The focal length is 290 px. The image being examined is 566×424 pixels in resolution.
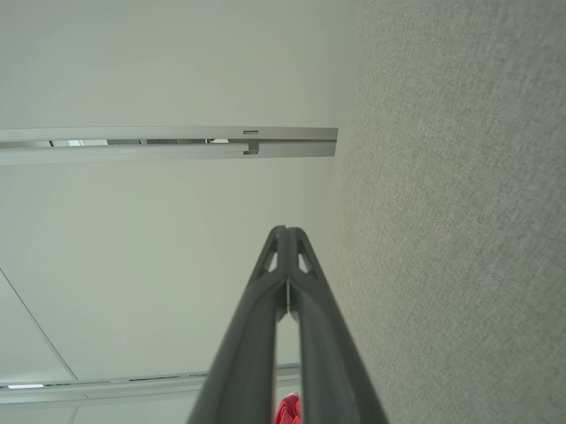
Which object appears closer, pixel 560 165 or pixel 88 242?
pixel 560 165

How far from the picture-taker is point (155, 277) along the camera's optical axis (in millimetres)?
716

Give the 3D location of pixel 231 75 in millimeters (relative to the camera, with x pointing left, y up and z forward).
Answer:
(96, 254, 536)

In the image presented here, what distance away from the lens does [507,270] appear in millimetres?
149

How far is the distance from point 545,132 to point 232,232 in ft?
2.024

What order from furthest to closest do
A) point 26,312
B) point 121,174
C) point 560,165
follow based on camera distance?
point 26,312 > point 121,174 > point 560,165

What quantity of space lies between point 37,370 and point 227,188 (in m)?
0.771

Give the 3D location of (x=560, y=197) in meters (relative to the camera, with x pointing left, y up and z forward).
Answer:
(-0.118, 0.006, 0.122)

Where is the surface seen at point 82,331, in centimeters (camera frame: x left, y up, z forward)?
(54.5, -32.4, 76.7)

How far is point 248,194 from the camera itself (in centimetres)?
65.7

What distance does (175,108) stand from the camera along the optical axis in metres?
0.546

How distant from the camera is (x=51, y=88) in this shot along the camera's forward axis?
1.637ft

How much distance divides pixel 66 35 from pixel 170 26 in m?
0.175

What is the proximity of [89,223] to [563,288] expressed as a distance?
29.18 inches

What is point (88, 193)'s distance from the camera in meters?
0.594

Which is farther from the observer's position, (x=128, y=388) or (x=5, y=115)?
(x=128, y=388)

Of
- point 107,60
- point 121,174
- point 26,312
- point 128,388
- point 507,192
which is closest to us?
point 507,192

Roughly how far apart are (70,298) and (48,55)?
0.561m

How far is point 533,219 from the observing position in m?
0.134

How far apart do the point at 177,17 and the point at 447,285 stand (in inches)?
22.12

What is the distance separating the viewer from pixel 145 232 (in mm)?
655

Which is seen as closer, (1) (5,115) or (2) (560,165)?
(2) (560,165)

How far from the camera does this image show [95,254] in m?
0.661
